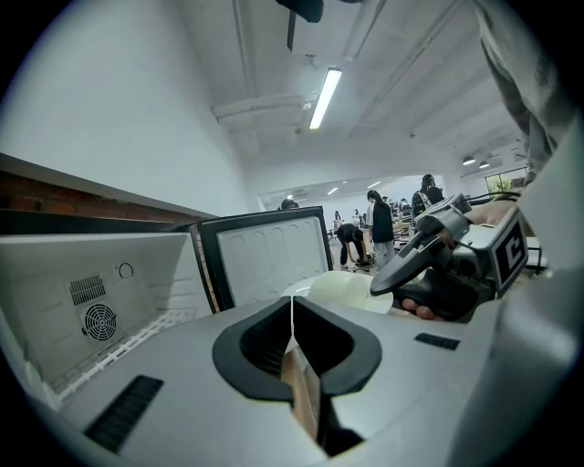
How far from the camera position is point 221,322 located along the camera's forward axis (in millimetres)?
64

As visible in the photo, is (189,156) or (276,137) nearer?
(189,156)

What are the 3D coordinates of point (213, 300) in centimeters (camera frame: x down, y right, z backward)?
(17.8, -21.2, -31.0)

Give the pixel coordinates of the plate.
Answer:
[342,290]

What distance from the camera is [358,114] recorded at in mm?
2148

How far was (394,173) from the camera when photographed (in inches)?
123.03

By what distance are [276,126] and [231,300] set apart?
270.1 centimetres

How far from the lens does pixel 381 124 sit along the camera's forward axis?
2487 mm

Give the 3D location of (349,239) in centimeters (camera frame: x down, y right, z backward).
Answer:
(14.0, 119.4, -280.3)

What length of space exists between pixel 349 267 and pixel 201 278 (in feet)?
10.51

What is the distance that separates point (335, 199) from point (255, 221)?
3.95 metres

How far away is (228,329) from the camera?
5.9 cm

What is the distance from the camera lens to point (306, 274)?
0.44m

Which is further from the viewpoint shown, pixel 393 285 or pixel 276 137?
pixel 276 137

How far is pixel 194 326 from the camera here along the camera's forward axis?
5.7cm

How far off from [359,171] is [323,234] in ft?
11.23

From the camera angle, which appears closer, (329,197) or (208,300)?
(208,300)

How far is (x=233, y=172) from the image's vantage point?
1.93 metres
